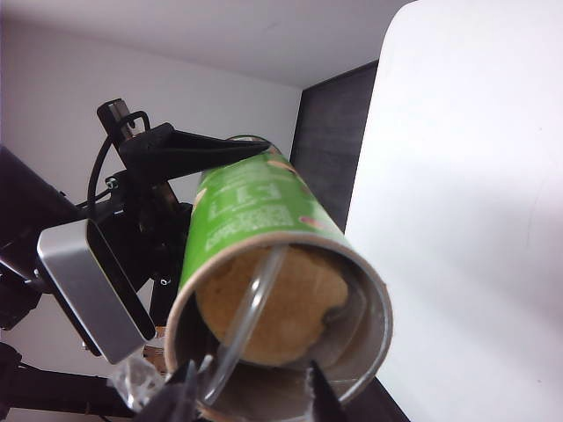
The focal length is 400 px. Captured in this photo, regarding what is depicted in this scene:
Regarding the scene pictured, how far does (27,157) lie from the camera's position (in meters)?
2.285

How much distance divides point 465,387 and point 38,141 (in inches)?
100.42

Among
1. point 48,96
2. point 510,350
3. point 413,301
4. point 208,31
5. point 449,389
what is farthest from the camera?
point 48,96

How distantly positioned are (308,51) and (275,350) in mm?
1944

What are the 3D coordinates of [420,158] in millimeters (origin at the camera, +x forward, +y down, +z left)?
(465, -59, -156)

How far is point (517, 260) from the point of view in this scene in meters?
0.309

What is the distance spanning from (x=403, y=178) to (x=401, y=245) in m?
0.084

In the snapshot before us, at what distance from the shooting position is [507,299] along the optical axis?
12.32 inches

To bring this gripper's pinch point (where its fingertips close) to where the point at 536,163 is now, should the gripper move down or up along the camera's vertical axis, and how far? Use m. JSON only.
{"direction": "up", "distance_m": 0.073}

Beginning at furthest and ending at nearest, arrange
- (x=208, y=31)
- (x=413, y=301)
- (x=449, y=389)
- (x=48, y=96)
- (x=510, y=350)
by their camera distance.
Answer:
(x=48, y=96), (x=208, y=31), (x=413, y=301), (x=449, y=389), (x=510, y=350)

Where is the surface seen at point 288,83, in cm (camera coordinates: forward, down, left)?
(261.2, -82.7, -1.6)

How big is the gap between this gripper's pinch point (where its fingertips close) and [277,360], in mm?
63

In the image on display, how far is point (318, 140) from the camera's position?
2589mm

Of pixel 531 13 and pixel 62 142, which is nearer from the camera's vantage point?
pixel 531 13

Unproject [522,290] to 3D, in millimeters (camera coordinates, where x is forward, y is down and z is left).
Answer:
(301, 60, -177)

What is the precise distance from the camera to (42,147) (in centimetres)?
229.6

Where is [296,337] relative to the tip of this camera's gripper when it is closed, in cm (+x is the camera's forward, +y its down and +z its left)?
(5.9, 1.2, -1.3)

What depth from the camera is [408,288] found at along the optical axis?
0.446 meters

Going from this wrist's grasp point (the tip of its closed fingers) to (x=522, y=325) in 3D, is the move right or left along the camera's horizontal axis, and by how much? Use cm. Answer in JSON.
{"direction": "right", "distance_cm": 18.2}

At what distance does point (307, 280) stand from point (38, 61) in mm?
2601

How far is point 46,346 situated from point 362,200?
2492 mm

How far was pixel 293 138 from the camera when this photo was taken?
9.228ft

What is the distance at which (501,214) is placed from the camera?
33.2 centimetres

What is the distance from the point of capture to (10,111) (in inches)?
86.99

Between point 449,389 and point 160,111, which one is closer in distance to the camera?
point 449,389

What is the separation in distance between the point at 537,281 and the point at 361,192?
13.32 inches

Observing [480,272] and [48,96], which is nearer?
[480,272]
